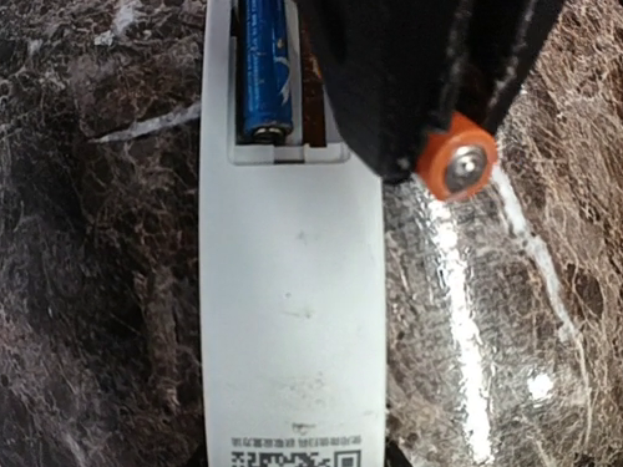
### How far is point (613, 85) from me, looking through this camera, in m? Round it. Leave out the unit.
0.11

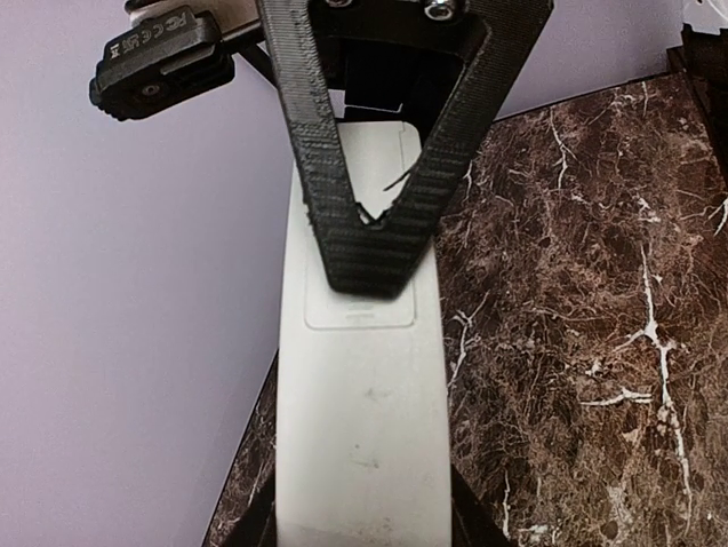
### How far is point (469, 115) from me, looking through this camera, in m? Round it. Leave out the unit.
0.07

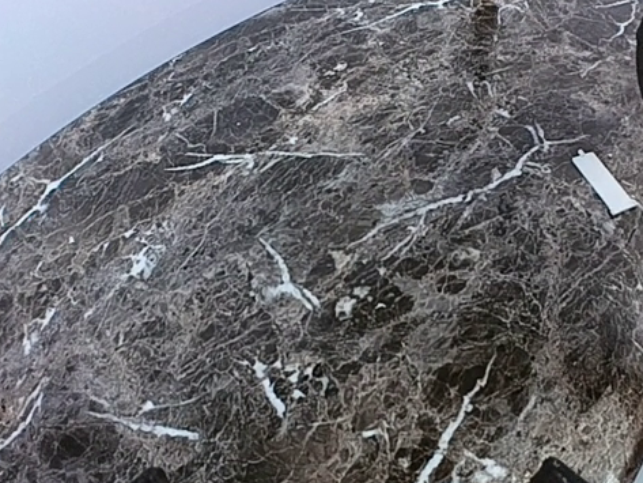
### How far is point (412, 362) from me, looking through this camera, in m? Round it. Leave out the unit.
0.27

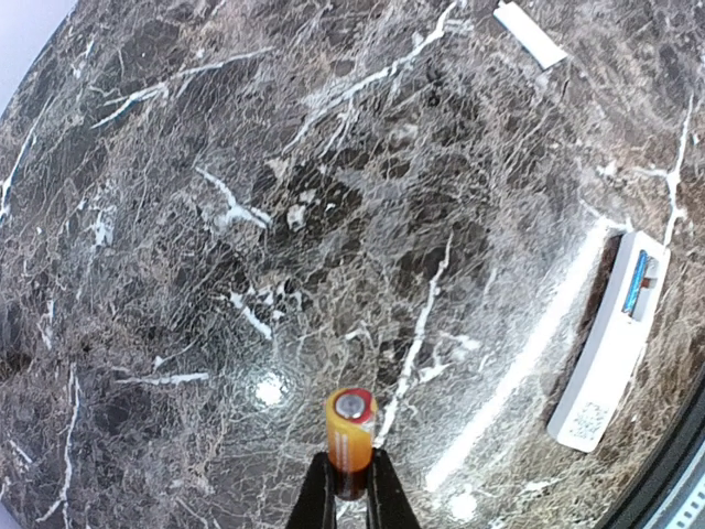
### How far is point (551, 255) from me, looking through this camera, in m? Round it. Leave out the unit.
0.22

